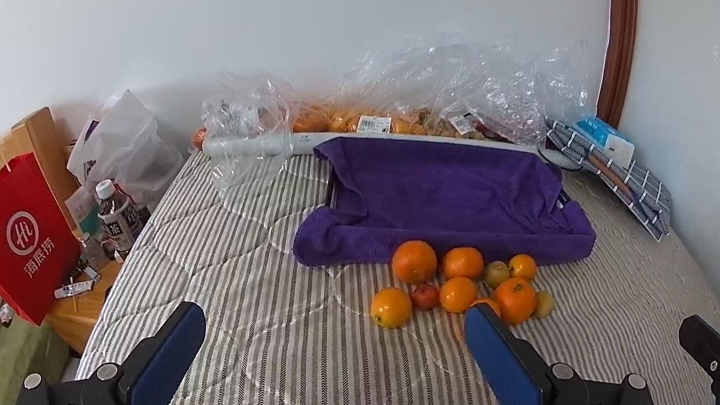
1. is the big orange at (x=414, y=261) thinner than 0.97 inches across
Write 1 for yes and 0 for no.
0
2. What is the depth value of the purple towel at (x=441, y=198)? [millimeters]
~383 millimeters
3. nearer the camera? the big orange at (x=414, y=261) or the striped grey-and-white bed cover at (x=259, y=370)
The striped grey-and-white bed cover
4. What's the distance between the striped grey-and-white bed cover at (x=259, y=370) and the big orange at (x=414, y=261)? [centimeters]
~16.1 centimeters
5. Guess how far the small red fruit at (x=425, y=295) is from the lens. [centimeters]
~25.5 centimeters
